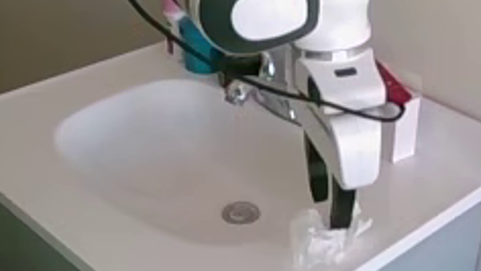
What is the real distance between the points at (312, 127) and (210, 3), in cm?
20.1
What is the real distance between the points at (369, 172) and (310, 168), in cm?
15.8
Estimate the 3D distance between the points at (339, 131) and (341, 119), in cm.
1.2
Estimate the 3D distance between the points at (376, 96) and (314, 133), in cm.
11.2
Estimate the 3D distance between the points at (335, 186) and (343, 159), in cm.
7.2
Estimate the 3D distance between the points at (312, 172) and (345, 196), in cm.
10.1
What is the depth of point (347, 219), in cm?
86.2
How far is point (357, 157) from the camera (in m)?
0.766
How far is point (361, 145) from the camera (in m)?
0.762
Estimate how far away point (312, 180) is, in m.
0.933
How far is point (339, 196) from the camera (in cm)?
83.4
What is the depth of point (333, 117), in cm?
75.4
